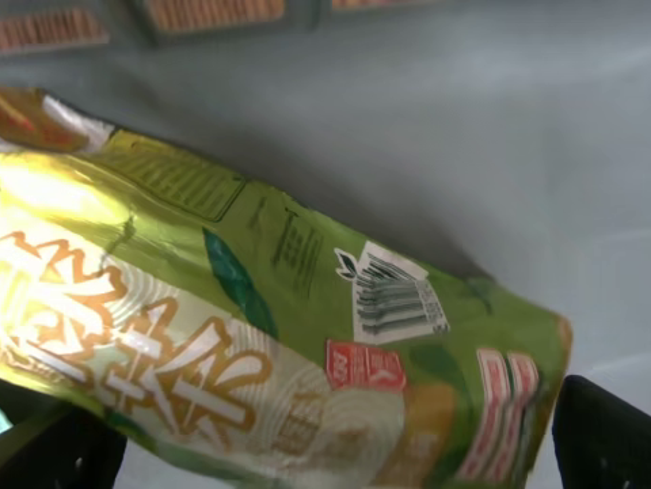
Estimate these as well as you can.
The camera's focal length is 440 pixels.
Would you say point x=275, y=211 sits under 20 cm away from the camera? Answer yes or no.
yes
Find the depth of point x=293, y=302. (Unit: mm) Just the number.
81
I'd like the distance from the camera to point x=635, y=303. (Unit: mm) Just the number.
125
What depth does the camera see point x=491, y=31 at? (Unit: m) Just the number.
0.112
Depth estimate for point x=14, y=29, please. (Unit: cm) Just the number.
8.7
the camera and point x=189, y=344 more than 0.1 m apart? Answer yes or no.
no
